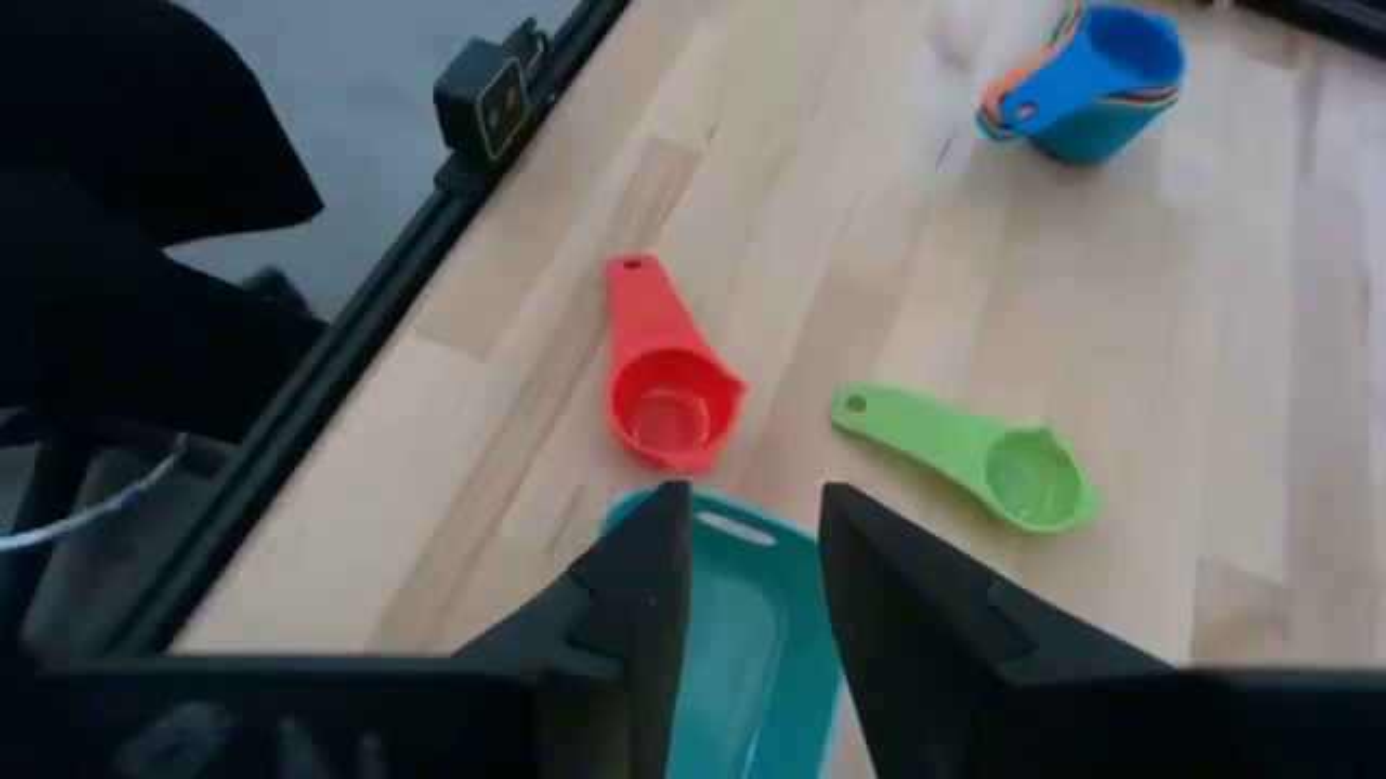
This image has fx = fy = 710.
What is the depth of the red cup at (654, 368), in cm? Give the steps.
Actual size ~ 6.0 cm
Edge pixels: (603, 403), (703, 335)
Apparent size = sqrt((703 - 603)**2 + (403 - 335)**2) = 121 px
Distance = focal length * actual size / apparent size = 710 * 6.0 / 121 = 35.2 cm
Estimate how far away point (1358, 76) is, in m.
0.558
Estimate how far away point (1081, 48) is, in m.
0.413
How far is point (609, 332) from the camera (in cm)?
38.1
